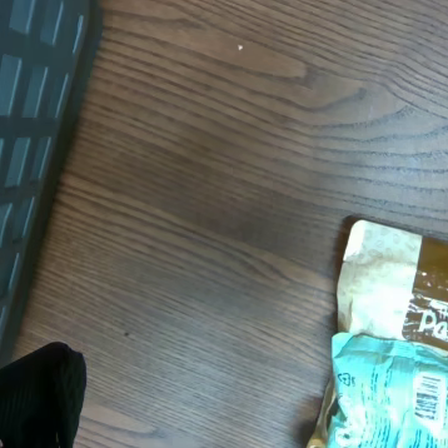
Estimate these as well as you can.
After a forward step of 20cm, would the gripper's fingertips sit beyond the tan snack pouch?
(A) No (B) Yes
B
which way should the gripper go, right or left, to give the teal packet more room?
(A) right (B) left
B
If we drive the gripper forward 4.2cm, do the fingertips go past the point where they'd be even with the teal packet?
(A) Yes (B) No
B
camera fixed. does the tan snack pouch move left or right to get centred horizontally?
(A) right (B) left
B
Up or down: where is the tan snack pouch in the image relative to the teal packet?
(A) up (B) down
A
